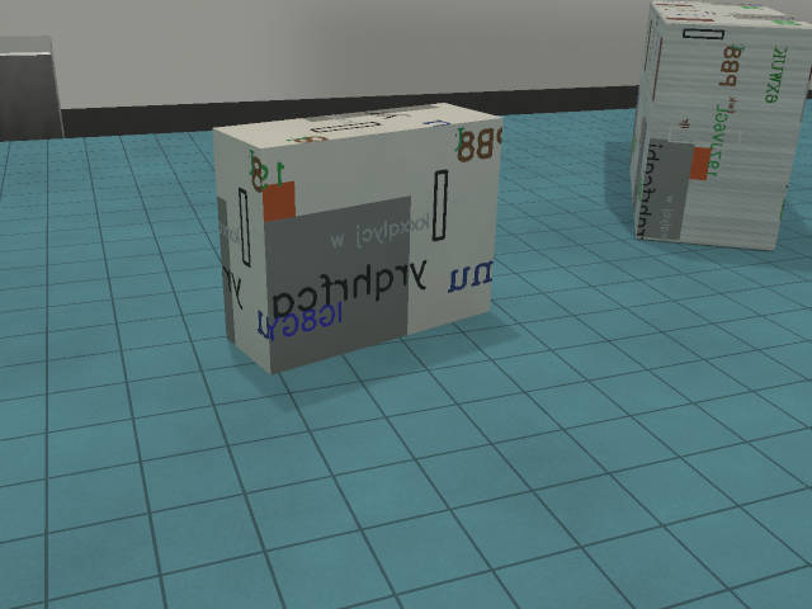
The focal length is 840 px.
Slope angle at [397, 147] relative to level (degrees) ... 90 deg
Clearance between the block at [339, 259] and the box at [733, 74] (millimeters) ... 100mm
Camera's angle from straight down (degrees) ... 67 deg
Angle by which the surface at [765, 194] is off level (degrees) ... 90 deg
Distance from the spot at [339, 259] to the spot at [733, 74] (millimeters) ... 181mm
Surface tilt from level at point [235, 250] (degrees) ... 90 deg
